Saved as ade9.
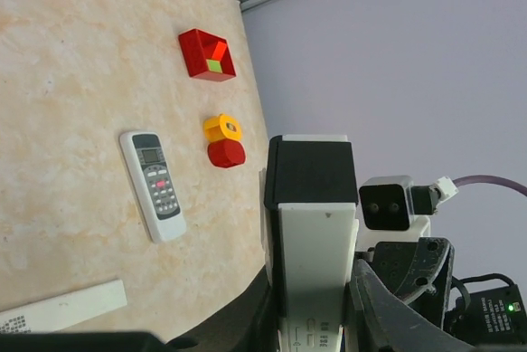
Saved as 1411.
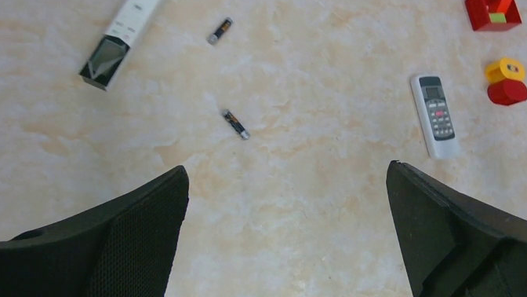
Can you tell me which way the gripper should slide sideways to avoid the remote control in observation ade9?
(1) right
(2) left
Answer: (1)
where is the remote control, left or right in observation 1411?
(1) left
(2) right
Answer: (2)
